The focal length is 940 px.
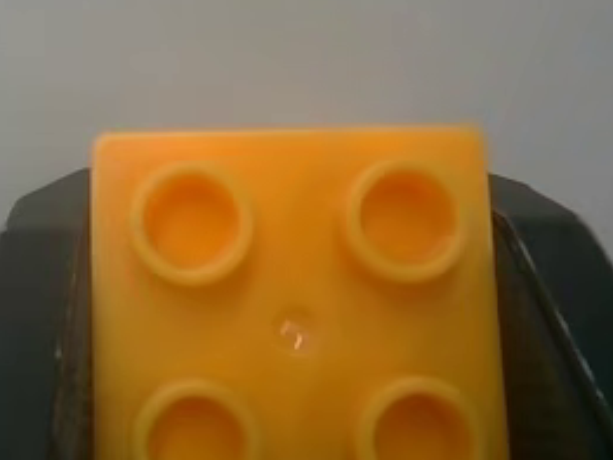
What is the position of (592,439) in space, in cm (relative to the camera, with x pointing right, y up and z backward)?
(1.8, -1.4, -6.6)

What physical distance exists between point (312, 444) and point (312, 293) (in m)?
0.012

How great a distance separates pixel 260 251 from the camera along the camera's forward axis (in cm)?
7.7

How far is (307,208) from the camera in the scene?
0.255 feet

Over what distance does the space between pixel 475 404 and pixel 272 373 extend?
16 mm

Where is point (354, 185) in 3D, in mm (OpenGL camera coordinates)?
(4, 4, -77)

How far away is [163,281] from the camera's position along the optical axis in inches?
2.93

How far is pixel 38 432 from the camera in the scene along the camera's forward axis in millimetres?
60

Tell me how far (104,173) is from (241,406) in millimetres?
22

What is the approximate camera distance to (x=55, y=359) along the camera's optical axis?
0.064 metres

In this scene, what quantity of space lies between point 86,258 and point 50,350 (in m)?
0.013

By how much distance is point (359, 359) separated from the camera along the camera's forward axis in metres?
0.076

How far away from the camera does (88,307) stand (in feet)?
0.245

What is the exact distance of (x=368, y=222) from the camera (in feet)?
0.259

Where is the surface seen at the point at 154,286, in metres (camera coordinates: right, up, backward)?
(-0.012, -0.005, -0.076)

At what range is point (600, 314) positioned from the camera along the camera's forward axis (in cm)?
7.2
